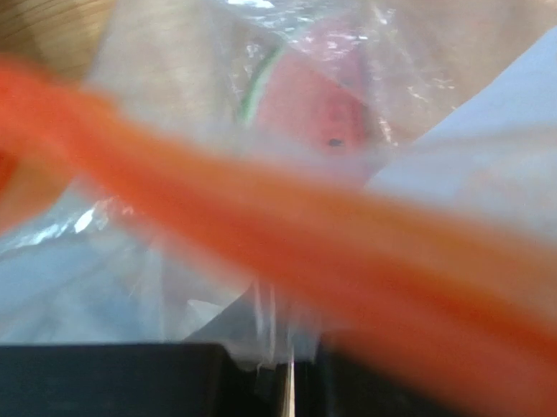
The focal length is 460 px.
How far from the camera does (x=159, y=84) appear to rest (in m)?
0.24

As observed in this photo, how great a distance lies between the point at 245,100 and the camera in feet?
0.73

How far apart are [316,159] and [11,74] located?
0.17 meters

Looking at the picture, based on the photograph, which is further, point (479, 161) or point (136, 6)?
point (136, 6)

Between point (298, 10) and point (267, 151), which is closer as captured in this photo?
point (298, 10)

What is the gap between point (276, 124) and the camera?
0.22 metres

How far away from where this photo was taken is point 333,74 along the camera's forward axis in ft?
0.66

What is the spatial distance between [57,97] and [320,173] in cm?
15.0

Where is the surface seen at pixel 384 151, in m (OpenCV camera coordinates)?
(0.048, -0.026, 0.206)

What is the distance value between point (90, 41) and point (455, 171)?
0.619ft

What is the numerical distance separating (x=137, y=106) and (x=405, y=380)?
23.6 centimetres

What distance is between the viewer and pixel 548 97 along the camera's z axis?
174 mm

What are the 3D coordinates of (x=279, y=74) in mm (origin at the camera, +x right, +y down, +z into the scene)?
(1, -61, 210)

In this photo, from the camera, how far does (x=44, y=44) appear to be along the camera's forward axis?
9.69 inches

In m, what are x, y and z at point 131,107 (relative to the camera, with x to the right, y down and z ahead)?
(-0.077, -0.053, 0.245)

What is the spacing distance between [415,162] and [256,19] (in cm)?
9.4

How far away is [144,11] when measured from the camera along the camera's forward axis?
0.716 ft

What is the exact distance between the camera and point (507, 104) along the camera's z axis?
180 millimetres

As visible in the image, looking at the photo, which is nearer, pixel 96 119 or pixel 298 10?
pixel 298 10

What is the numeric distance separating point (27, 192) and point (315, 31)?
0.15 metres

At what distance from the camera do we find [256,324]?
0.09 meters
